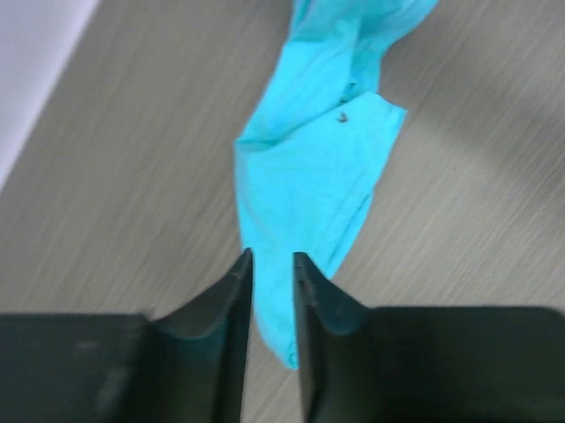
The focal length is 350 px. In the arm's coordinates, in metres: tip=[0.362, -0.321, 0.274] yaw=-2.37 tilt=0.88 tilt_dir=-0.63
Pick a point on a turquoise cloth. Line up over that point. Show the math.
Turquoise cloth: at (316, 140)
Going straight down, the gripper lands at: (322, 227)
Error right in the image ≈ -0.004 m
Error up in the image ≈ 0.093 m
Image right, in the arm's axes = (cos(yaw), sin(yaw)) = (cos(-2.37), sin(-2.37)) = (-0.717, -0.697)
Image up, in the arm's axes = (-sin(yaw), cos(yaw)) = (0.697, -0.717)
Move = error right × image right + error up × image up = -0.004 × (-0.717, -0.697) + 0.093 × (0.697, -0.717) = (0.068, -0.064) m
Goal = tip + move = (0.362, -0.321) + (0.068, -0.064) = (0.430, -0.385) m
Distance to move = √(0.068² + (-0.064)²) = 0.093 m
Already lined up (within 0.02 m)? 0.093 ≥ 0.02, so no
